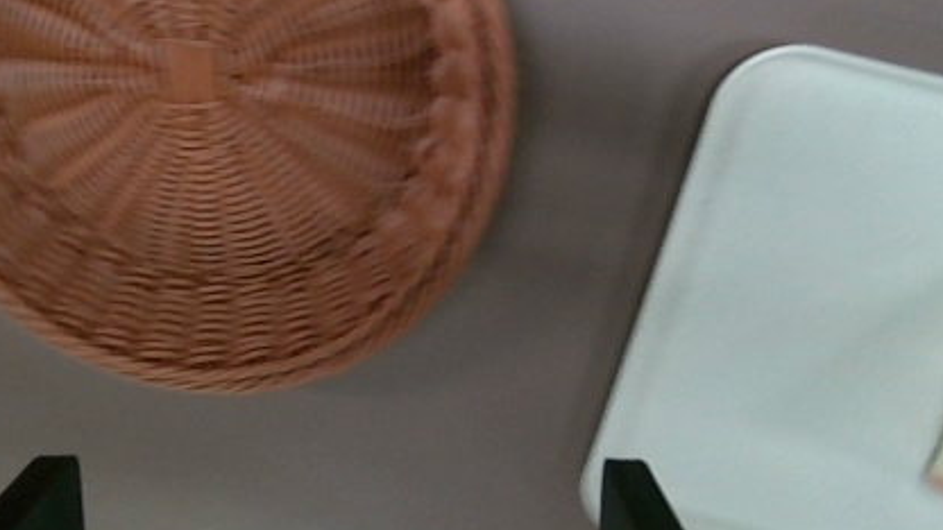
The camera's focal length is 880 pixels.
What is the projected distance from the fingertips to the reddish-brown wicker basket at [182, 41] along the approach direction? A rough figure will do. 26 cm
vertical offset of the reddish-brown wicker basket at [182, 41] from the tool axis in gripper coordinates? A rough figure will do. Up 8 cm
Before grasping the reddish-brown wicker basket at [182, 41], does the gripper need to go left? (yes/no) Yes
